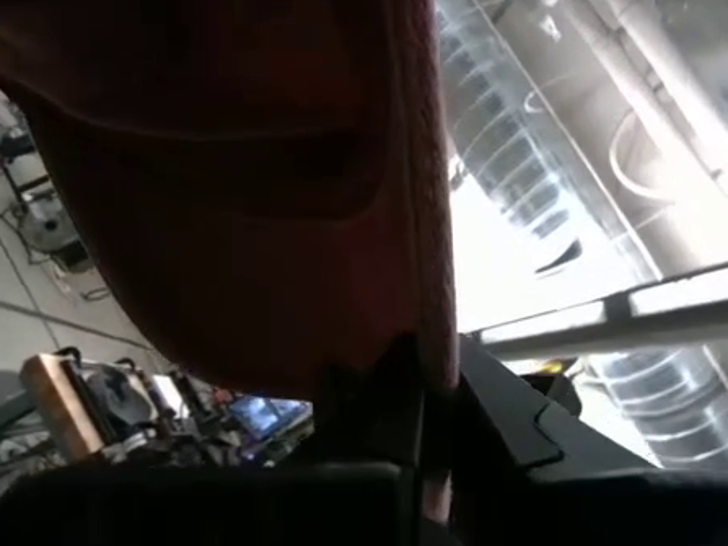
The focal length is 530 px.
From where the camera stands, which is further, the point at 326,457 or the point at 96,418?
the point at 96,418

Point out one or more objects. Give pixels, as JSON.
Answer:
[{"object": "cloth", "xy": [261, 167]}]

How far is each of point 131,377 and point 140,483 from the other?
2.05 meters

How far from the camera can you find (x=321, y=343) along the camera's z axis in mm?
149

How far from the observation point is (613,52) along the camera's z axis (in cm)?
205.0

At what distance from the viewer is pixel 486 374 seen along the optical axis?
3.29 inches

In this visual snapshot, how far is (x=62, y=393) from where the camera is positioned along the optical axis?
1.44 m

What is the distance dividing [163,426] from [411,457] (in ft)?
5.28

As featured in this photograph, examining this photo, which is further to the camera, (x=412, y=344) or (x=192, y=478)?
(x=412, y=344)

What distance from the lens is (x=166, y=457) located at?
154.3 cm

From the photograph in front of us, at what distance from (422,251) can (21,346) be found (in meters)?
3.94

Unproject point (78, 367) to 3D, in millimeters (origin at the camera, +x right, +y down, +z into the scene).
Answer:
(-860, 286, 1607)

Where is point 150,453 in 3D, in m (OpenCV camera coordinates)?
(-0.598, 0.508, 1.491)

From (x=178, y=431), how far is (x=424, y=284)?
1626 mm

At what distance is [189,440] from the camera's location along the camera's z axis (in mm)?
1607

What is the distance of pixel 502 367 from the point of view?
0.09m

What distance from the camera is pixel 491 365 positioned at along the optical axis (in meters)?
0.09

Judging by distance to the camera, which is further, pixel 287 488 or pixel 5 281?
pixel 5 281
